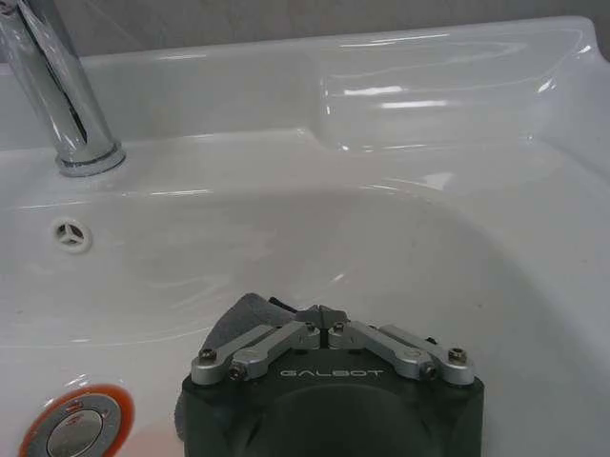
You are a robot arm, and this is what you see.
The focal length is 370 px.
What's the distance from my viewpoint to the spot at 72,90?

0.255 metres

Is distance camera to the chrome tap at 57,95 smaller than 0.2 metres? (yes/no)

No

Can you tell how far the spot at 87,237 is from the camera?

0.263 metres

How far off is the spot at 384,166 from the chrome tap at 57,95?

0.231 metres

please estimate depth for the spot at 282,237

0.258 metres

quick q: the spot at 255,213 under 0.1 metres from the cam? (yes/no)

No

